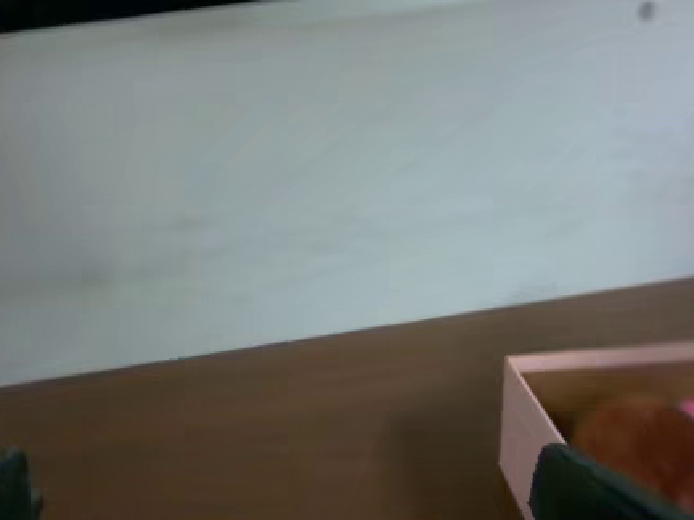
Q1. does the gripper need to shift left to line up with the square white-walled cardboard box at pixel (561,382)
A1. no

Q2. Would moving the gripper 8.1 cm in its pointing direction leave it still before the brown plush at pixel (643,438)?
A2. yes

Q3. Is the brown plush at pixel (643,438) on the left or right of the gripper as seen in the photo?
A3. right

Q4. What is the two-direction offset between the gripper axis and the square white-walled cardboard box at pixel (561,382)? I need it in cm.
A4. right 20.6 cm, down 16.4 cm

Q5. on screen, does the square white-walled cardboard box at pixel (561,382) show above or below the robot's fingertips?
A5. above

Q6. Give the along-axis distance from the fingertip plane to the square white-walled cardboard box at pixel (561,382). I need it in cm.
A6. 25.2 cm

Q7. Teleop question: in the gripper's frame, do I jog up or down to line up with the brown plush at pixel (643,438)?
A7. down

